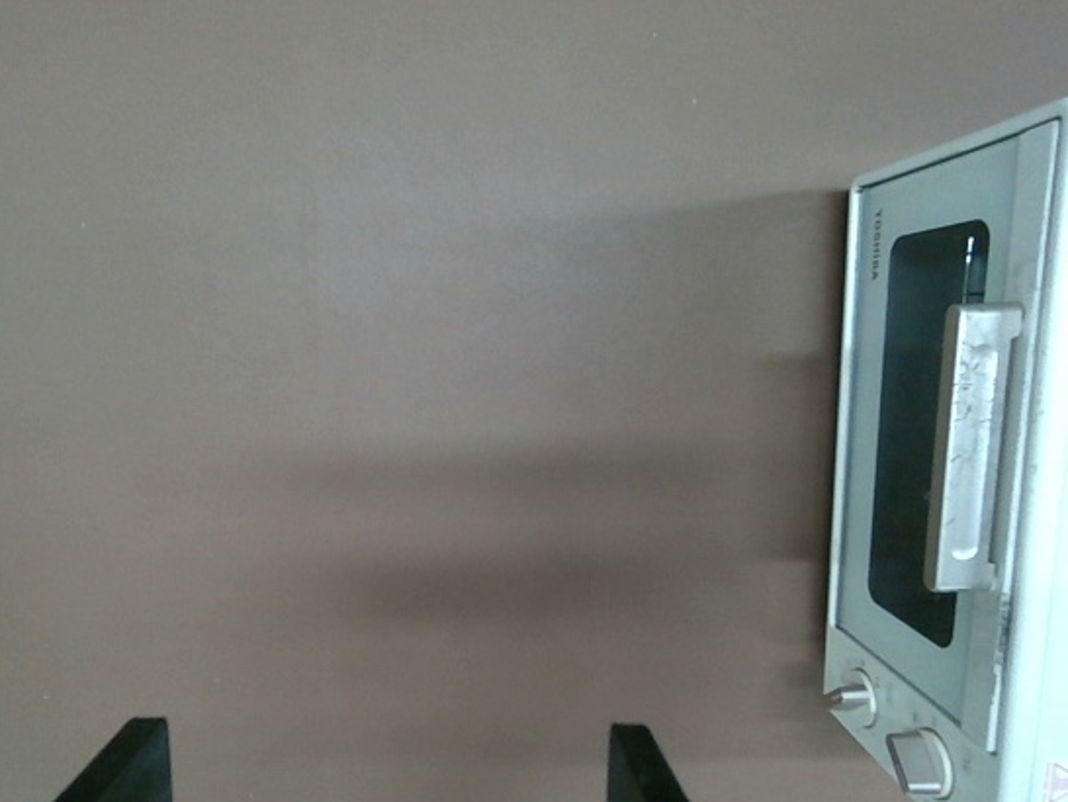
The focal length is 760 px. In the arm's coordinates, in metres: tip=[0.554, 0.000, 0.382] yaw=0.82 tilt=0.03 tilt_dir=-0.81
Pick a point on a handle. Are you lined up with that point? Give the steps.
Handle: pixel (973, 446)
Where the gripper would land: (440, 451)
Gap right in the picture ~ 0.249 m
Gap up in the picture ~ 0.025 m
Picture right, in the arm's axes = (cos(yaw), sin(yaw)) = (cos(0.82), sin(0.82)) = (0.682, 0.731)
Picture up, in the arm's axes = (-sin(yaw), cos(yaw)) = (-0.731, 0.682)
Move = gap right * picture right + gap up * picture up = 0.249 * (0.682, 0.731) + 0.025 * (-0.731, 0.682) = (0.152, 0.199) m
Goal = tip + move = (0.554, 0.000) + (0.152, 0.199) = (0.706, 0.199) m
Distance to move = sqrt(0.152**2 + 0.199**2) = 0.250 m
Lined up (within 0.02 m)? 0.250 >= 0.02, so no
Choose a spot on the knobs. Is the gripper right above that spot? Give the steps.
Knobs: pixel (853, 695)
Where the gripper would land: (440, 451)
Gap right in the picture ~ 0.262 m
Gap up in the picture ~ -0.151 m
Picture right, in the arm's axes = (cos(yaw), sin(yaw)) = (cos(0.82), sin(0.82)) = (0.682, 0.731)
Picture up, in the arm's axes = (-sin(yaw), cos(yaw)) = (-0.731, 0.682)
Move = gap right * picture right + gap up * picture up = 0.262 * (0.682, 0.731) + (-0.151) * (-0.731, 0.682) = (0.289, 0.089) m
Goal = tip + move = (0.554, 0.000) + (0.289, 0.089) = (0.843, 0.089) m
Distance to move = sqrt(0.289**2 + 0.089**2) = 0.302 m
Lined up (within 0.02 m)? 0.302 >= 0.02, so no
